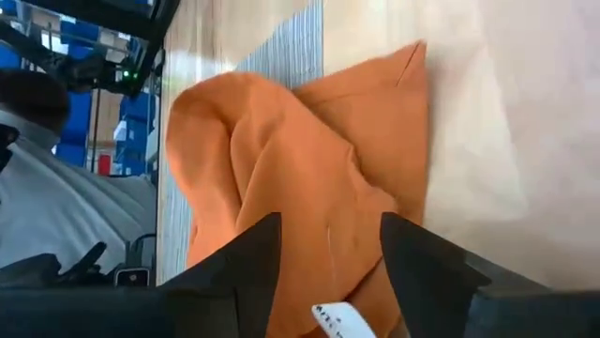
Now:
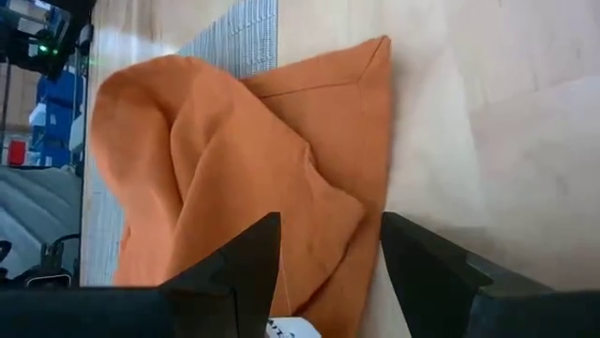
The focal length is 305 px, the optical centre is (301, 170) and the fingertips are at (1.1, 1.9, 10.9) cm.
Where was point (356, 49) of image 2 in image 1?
[393, 56]
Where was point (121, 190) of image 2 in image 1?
[190, 192]
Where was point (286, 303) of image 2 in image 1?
[332, 291]
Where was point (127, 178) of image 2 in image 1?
[194, 182]
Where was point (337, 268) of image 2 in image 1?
[381, 258]
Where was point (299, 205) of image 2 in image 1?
[344, 202]
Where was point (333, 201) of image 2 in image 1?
[372, 198]
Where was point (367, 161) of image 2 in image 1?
[407, 160]
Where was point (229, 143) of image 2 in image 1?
[281, 147]
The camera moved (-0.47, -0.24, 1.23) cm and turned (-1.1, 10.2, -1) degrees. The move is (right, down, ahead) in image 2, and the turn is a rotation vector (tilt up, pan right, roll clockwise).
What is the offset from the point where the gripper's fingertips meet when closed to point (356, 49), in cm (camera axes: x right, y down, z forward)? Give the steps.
Same point in image 1: (393, 56)
Lens distortion: small
With the camera's turn undone = (393, 56) rotated by (1.1, -10.2, 1) degrees = (339, 55)
Disparity in x = 339 − 356 = -17 px
Pixels from centre = 339 − 301 = 38 px
Depth = (focal length × move right − pixels from centre × move ahead) ÷ disparity = (305 × (-0.47) − 38 × 1.23) ÷ (-17) = (-143.35 − 46.74) ÷ (-17) = -190.09 ÷ (-17) = 11.2 cm
Right of the camera = (x − centre x) × depth ÷ focal length = (356 − 301) × 11.2 ÷ 305 = 2.0 cm
Down from the camera = (y − centre y) × depth ÷ focal length = (49 − 170) × 11.2 ÷ 305 = -4.4 cm
From the fingertips = (right, down, depth) − fingertips = (2.0, -4.4, 11.2) − (1.1, 1.9, 10.9) = (0.9, -6.3, 0.3) cm
Between the fingers? no
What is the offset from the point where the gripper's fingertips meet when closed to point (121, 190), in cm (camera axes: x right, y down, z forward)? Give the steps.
Same point in image 1: (190, 192)
Lens distortion: small
With the camera's turn undone = (190, 192) rotated by (1.1, -10.2, 1) degrees = (123, 185)
Disparity in y = 185 − 190 = -5 px, too small to triangulate
Estimated depth ≈ 19.1 cm
Right of the camera = (x − centre x) × depth ÷ focal length = (121 − 301) × 19.1 ÷ 305 = -11.3 cm
Down from the camera = (y − centre y) × depth ÷ focal length = (190 − 170) × 19.1 ÷ 305 = 1.3 cm
From the fingertips = (right, down, depth) − fingertips = (-11.3, 1.3, 19.1) − (1.1, 1.9, 10.9) = (-12.4, -0.6, 8.2) cm
Between the fingers? no
